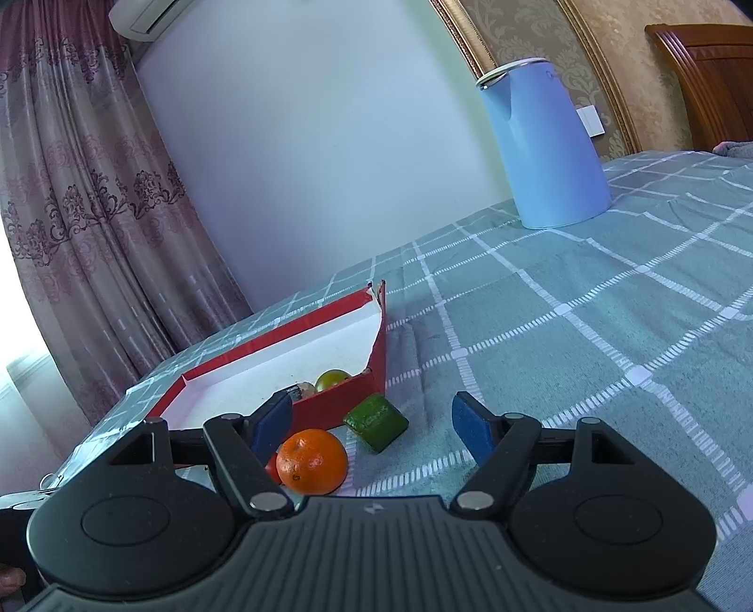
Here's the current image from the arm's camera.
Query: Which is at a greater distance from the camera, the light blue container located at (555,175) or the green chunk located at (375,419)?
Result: The light blue container is further.
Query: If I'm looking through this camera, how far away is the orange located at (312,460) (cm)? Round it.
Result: I'd say 19 cm.
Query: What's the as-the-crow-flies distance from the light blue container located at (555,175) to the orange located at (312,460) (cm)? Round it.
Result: Approximately 43 cm.
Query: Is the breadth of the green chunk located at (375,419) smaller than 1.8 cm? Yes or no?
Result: No
